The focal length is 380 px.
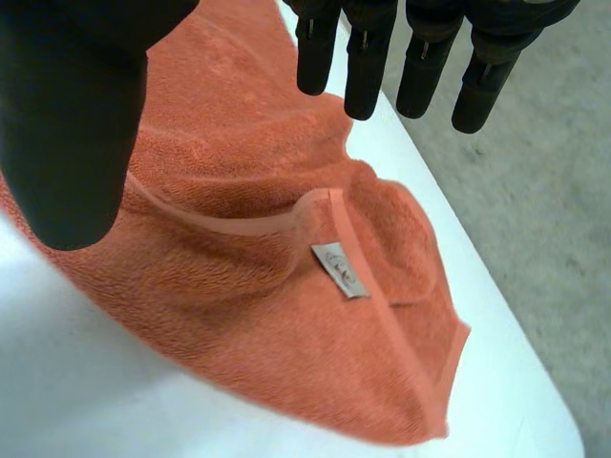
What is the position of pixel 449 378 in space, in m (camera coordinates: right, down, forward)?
(0.142, 0.148, 0.362)

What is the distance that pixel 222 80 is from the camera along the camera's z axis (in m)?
0.338

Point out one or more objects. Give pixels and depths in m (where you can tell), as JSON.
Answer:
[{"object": "white label", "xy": [341, 270]}, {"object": "towel", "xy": [267, 285], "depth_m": 0.257}]

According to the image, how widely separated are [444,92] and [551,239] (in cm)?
27.5

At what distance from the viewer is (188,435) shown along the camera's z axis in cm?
18.5

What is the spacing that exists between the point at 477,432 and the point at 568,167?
37.4cm

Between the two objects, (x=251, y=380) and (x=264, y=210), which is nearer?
(x=251, y=380)

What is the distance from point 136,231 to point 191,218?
0.036 m

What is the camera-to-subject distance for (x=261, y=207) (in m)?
0.289

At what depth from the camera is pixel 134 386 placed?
7.03 inches

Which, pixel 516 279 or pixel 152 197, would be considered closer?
pixel 152 197

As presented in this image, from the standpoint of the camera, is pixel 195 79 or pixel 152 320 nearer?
pixel 152 320

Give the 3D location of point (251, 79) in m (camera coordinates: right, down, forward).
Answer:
(-0.049, -0.142, 0.365)

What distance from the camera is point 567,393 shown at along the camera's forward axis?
557 mm

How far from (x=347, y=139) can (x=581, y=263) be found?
378mm

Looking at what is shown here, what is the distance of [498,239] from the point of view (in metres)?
0.582

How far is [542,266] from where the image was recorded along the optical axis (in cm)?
55.0

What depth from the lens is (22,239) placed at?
17.7 centimetres
